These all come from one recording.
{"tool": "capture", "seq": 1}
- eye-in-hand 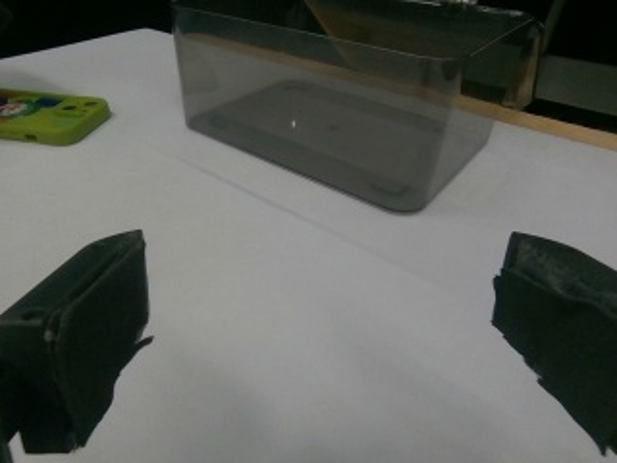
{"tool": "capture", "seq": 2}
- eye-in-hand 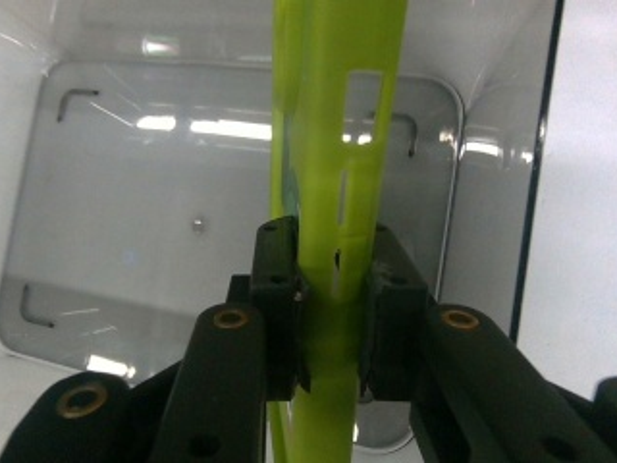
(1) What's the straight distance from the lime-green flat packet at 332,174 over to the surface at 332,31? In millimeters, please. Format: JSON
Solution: {"result_mm": 23}
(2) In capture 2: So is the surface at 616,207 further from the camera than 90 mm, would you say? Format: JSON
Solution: {"result": true}
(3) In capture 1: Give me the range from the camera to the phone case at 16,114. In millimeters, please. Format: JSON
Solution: {"result_mm": 342}
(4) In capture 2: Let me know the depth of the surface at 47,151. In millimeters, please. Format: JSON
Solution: {"result_mm": 220}
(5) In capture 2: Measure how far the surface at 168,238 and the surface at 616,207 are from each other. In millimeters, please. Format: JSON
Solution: {"result_mm": 195}
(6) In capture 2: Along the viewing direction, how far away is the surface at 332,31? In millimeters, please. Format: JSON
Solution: {"result_mm": 65}
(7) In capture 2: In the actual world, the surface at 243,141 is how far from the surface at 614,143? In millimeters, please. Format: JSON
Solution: {"result_mm": 157}
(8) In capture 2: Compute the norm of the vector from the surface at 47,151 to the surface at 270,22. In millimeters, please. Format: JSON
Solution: {"result_mm": 139}
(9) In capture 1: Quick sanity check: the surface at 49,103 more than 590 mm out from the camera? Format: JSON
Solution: {"result": false}
